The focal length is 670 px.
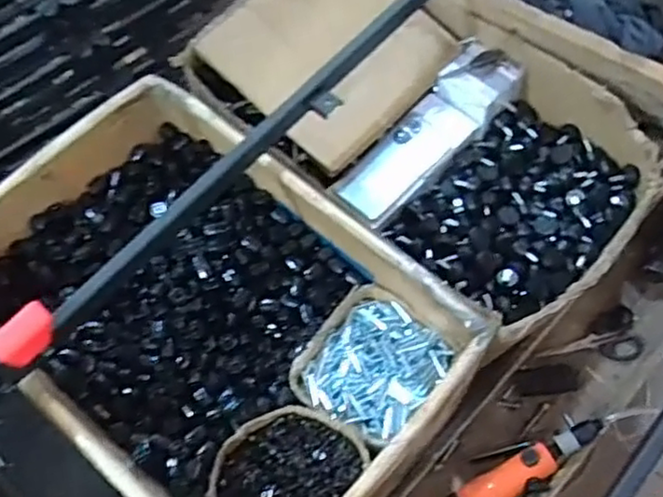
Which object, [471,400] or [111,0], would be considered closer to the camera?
[471,400]

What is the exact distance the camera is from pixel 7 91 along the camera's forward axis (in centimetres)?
150.0

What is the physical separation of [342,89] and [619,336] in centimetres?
47.7

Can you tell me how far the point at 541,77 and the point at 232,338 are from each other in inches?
20.53

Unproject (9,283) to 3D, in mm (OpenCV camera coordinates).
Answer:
(-374, 40, 789)

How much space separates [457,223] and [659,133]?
358 mm

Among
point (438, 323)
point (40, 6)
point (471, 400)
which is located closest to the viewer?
point (438, 323)

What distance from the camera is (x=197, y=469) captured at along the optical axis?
720 mm

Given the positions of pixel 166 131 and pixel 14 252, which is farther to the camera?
pixel 166 131

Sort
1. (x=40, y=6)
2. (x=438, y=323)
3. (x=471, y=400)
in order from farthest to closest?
(x=40, y=6)
(x=471, y=400)
(x=438, y=323)

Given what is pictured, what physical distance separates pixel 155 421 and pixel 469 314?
1.183 feet

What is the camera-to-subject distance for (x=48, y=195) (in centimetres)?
82.9

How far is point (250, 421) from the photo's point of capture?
0.73 meters

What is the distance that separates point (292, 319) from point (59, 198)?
1.067ft

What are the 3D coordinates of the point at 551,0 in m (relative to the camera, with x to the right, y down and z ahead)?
(0.283, -0.318, 0.872)

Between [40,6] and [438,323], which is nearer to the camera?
[438,323]

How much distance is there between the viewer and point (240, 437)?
2.391 feet

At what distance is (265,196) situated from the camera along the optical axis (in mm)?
840

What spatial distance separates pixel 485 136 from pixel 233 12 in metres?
0.38

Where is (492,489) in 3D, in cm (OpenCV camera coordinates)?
(18.2, 27.2, 75.2)

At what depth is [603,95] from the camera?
0.83m

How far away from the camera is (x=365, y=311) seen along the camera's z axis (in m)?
0.80

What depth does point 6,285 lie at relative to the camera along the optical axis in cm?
78.7
